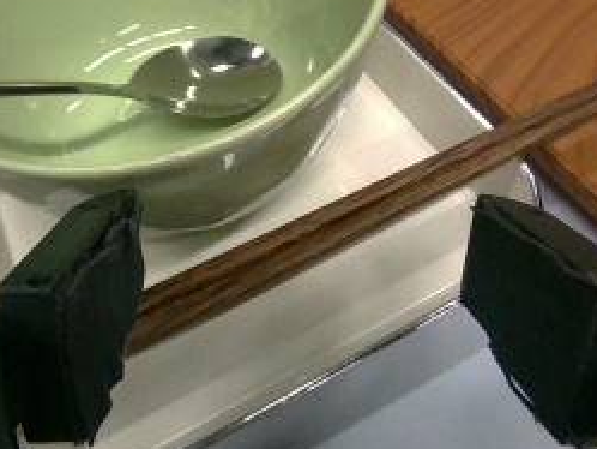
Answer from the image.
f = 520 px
is the camera less than 9 in away from the metal spoon at (212, 75)

Yep.

i need the depth for the pale green bowl at (109, 56)
In inches, please.

6.8 in.

How much distance separates the camera from the point at (82, 366) (inches)?

2.7 in.

From the camera's point of view, is the point at (209, 207) more than 11 in away?

Nope.

Of the point at (87, 219) and the small metal tray at (324, 344), which lies nearer to the camera?

The point at (87, 219).

